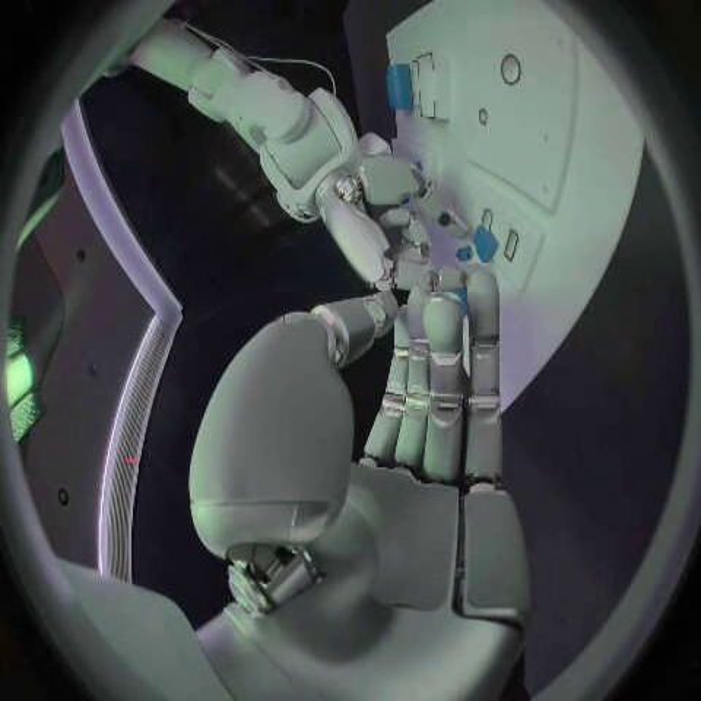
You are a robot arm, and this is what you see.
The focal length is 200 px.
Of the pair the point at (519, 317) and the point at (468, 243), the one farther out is the point at (468, 243).
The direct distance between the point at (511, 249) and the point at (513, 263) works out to 1.1 centimeters.
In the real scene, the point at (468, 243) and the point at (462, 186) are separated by 5.6 centimeters, point to point.
